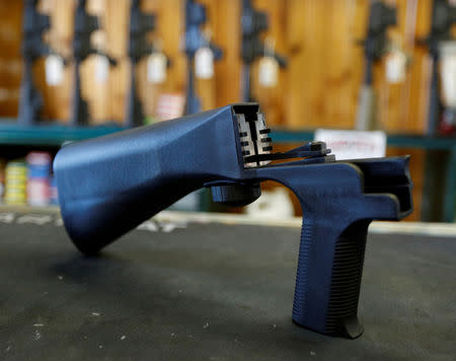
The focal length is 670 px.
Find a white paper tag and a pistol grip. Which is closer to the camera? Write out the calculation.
White paper tag: at (353, 143), depth ≈ 109.4 cm
Pistol grip: at (330, 280), depth ≈ 55.4 cm
Depths: 55.4 < 109.4
Closer to the camera: pistol grip
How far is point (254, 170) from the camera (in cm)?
57.6
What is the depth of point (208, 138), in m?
0.597
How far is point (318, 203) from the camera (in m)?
0.556
